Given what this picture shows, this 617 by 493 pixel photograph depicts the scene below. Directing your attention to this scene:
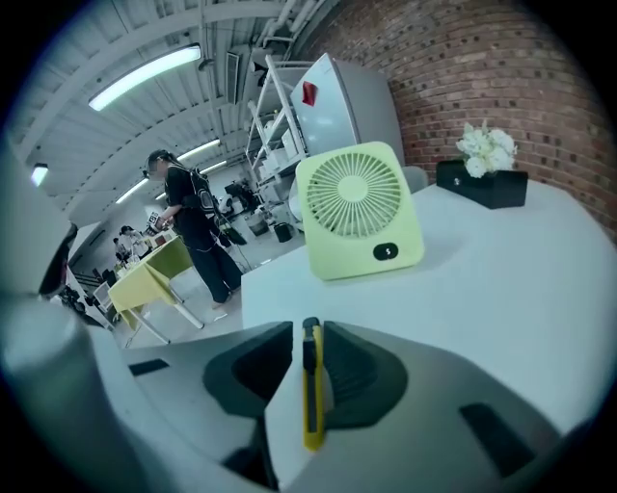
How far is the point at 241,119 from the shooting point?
2.842 meters

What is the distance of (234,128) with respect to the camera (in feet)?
10.323

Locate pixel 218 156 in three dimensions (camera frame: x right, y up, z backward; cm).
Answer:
(-314.3, 316.7, -402.0)

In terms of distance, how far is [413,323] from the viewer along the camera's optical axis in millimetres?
97

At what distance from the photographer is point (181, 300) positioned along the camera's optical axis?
1.640m

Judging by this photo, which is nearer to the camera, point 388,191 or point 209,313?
point 388,191

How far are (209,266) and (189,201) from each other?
580 mm

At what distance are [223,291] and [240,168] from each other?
475.4 centimetres

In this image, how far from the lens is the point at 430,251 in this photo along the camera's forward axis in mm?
155

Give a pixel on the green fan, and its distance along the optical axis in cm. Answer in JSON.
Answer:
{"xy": [359, 210], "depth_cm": 15.8}

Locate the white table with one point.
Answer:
(500, 288)

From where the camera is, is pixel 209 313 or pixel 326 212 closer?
pixel 326 212

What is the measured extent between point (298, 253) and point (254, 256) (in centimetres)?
205.6

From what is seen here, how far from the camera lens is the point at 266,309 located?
161 mm

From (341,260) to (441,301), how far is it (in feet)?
0.350

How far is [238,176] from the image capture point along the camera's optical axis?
4474mm

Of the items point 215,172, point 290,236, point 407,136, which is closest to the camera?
point 407,136

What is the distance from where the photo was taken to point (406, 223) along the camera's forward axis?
0.139 m

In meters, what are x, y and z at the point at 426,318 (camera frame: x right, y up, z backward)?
(0.095, -0.057, -0.095)
